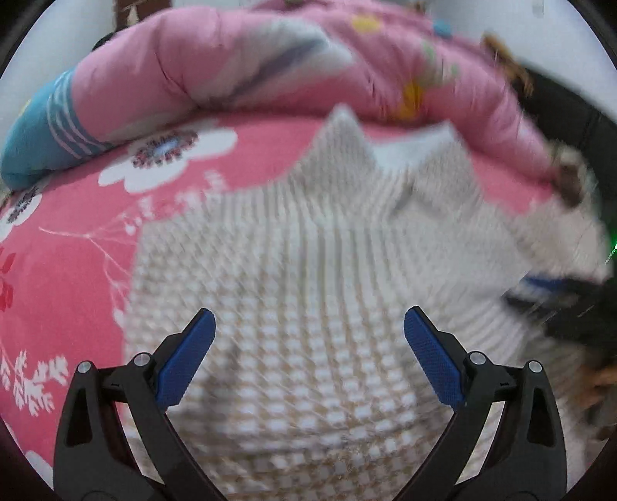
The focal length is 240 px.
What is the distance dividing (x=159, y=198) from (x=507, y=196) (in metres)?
0.549

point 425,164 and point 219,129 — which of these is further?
point 219,129

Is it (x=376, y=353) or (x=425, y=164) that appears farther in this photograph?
(x=425, y=164)

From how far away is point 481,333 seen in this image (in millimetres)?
137

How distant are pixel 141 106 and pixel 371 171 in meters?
0.415

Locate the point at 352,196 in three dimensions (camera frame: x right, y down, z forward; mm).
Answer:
(43, -49, 235)

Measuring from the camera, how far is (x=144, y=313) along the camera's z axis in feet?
0.426

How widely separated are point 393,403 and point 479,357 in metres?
0.071

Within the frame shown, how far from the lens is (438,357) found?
0.074 meters

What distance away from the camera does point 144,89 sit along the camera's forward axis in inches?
10.55

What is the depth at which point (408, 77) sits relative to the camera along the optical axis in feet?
1.128

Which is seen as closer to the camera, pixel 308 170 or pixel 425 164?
pixel 308 170

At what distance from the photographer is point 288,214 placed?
8.14 inches

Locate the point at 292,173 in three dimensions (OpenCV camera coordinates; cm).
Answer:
(-1.9, -7.4, 23.7)

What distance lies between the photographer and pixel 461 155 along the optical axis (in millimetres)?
250

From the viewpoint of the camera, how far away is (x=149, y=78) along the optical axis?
256mm

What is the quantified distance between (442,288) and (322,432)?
0.137 meters

